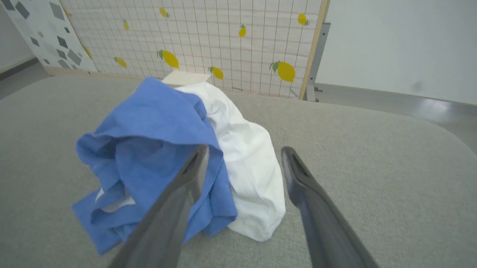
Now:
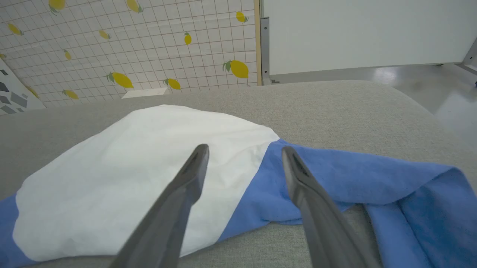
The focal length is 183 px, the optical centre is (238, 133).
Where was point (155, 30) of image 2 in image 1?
[213, 17]
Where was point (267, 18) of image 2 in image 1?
[328, 24]
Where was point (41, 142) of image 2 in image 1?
[98, 114]
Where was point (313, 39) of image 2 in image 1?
[373, 55]
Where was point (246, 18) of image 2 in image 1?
[307, 22]
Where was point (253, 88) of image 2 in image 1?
[306, 104]
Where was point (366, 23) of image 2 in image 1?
[437, 51]
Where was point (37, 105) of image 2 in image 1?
[89, 66]
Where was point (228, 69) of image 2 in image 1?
[274, 69]
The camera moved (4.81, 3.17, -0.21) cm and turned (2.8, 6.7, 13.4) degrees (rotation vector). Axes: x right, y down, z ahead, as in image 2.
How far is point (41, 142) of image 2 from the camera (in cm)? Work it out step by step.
Same point in image 1: (98, 114)
Lens distortion: too large to triangulate
Depth by eye ≈ 31.1 cm
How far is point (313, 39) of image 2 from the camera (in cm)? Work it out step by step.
Same point in image 1: (373, 55)
Lens distortion: small
Without the rotation = (373, 55) rotated by (-2.8, -6.7, -13.4) degrees = (322, 46)
Shift in x = 322 - 313 = 9 px, too small to triangulate
Depth by eye ≈ 90.8 cm
